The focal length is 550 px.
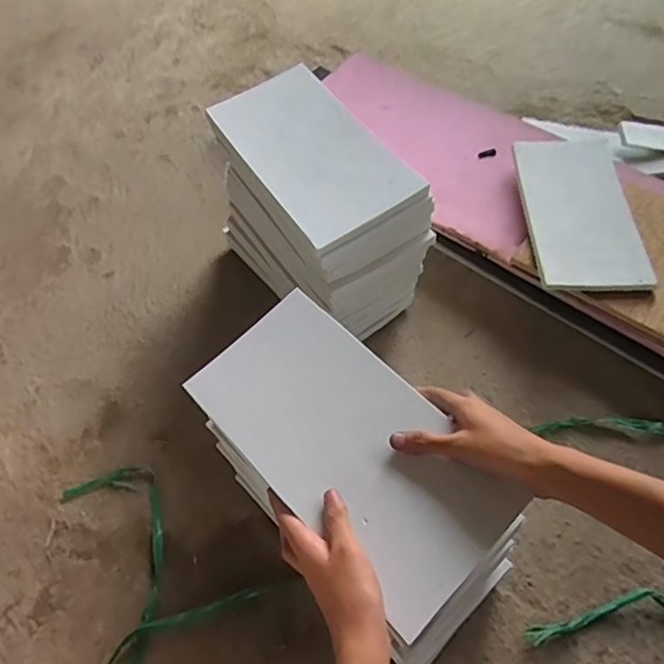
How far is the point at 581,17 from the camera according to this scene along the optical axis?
1.203 metres

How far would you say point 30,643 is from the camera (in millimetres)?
564

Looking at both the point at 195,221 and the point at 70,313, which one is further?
the point at 195,221

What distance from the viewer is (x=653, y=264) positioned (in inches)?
27.44

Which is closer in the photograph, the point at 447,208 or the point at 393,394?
the point at 393,394

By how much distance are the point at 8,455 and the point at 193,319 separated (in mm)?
285

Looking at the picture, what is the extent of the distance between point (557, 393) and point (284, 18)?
3.415ft

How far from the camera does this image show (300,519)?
0.419 meters

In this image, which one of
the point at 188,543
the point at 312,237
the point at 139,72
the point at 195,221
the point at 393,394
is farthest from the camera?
the point at 139,72

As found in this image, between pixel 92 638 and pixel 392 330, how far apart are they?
0.491m

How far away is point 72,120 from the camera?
1085 mm

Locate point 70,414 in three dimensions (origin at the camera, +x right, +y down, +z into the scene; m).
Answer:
(-0.338, 0.106, 0.713)

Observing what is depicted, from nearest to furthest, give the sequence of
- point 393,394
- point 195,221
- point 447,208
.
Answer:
point 393,394 → point 447,208 → point 195,221

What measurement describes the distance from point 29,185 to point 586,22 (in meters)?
1.175

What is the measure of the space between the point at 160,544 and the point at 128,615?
72 mm

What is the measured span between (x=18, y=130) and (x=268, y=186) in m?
0.761

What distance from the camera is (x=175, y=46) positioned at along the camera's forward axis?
1209mm

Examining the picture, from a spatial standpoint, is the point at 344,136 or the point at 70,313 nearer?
the point at 344,136

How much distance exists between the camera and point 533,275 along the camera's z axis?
703 mm

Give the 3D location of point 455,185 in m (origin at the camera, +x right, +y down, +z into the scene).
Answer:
(0.180, -0.213, 0.802)

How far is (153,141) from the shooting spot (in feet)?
3.387

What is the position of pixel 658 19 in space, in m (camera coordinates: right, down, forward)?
(0.693, -0.663, 1.169)

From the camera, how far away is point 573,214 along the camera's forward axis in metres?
0.735
